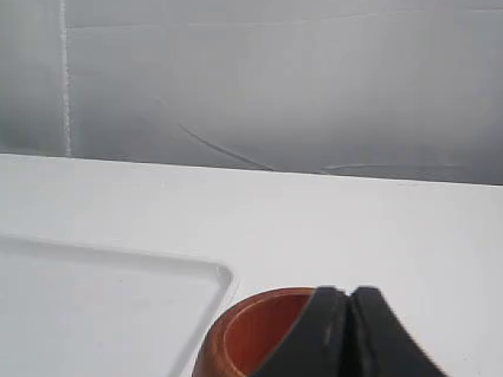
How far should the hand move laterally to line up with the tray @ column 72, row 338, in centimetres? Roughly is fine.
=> left by 19 centimetres
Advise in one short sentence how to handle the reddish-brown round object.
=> Grip it gently by the rim and keep it level.
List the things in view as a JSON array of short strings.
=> ["white tray", "reddish-brown round container", "white tabletop", "grey backdrop", "dark gripper"]
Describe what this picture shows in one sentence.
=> A dark gripper is in front of a reddish-brown round, open container on a white surface, with a pale shallow tray to the left and a grey backdrop behind.
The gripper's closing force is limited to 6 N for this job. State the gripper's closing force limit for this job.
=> 6 N
